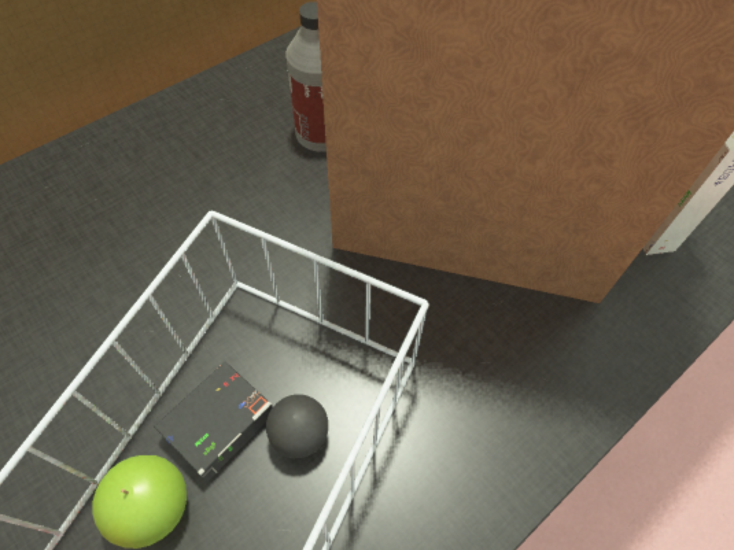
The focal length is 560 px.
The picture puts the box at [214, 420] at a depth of 51.5 centimeters.
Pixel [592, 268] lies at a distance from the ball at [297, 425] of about 33.2 centimeters.
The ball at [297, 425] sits 48.7 centimeters from the camera.
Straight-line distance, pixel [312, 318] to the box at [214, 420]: 14.4 centimeters.
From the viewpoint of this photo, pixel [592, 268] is 56.8 centimeters away.
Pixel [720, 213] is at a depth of 68.7 centimeters.
